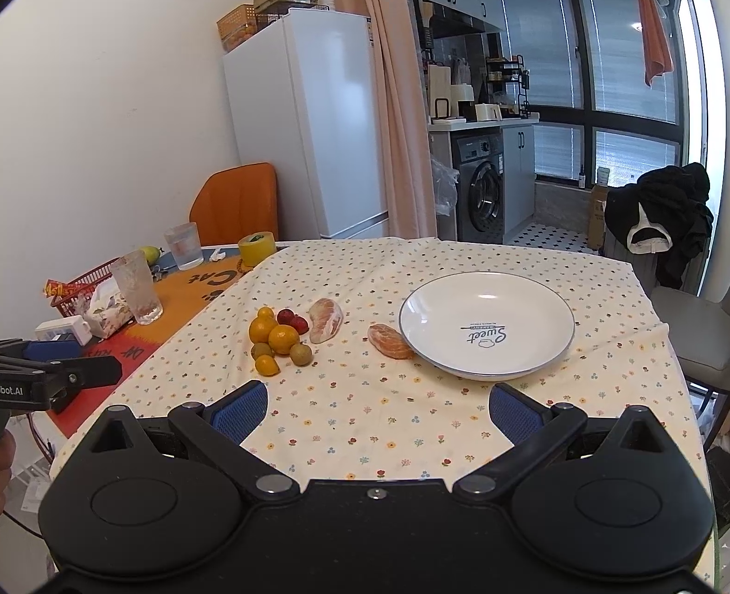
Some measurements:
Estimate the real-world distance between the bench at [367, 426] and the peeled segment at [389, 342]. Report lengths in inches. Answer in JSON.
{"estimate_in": 4.3}
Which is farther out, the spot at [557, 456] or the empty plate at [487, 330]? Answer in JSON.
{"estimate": "empty plate at [487, 330]"}
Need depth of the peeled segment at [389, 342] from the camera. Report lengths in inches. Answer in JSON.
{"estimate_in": 15.4}
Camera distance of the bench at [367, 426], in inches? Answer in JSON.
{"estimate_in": 12.3}
